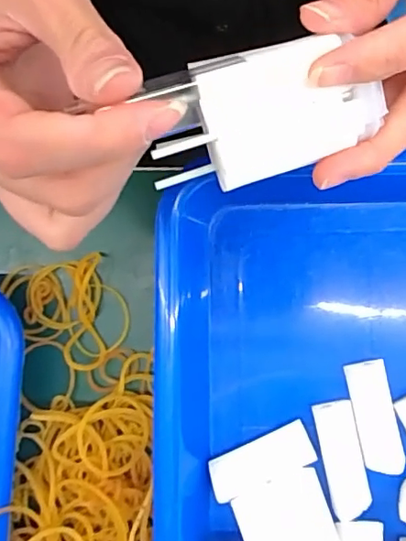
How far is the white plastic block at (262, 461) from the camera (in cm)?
23.5
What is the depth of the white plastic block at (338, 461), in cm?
23.3
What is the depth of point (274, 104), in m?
0.15
